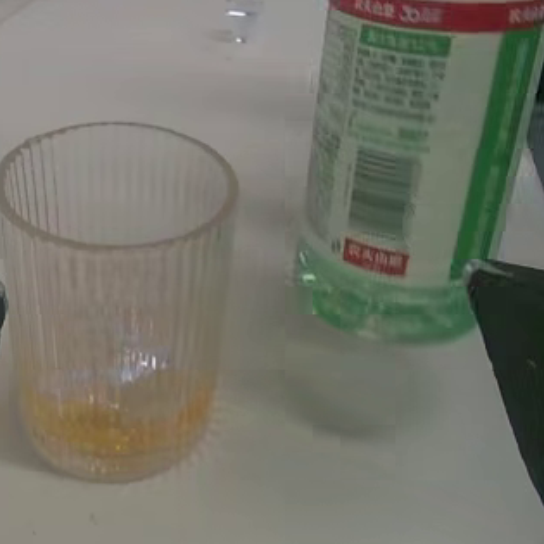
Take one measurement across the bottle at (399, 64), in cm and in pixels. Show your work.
Real size ≈ 5.8 cm
Opposite edges: (324, 46), (532, 96)
Apparent size = √((532 − 324)² + (96 − 46)²) = 214 px
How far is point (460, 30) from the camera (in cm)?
17.1
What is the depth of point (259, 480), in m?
0.21
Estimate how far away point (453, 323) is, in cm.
21.1
